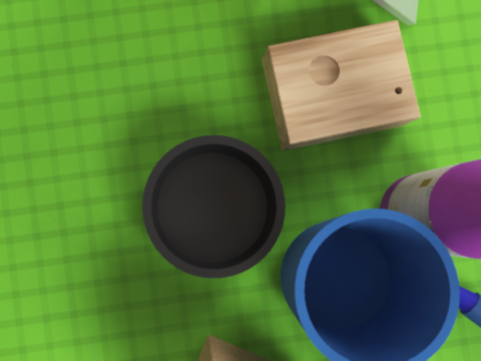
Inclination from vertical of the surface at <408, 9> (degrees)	46°
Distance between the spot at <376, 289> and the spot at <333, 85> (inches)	4.7 in
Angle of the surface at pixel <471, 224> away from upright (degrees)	22°
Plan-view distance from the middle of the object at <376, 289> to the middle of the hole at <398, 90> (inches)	4.3 in
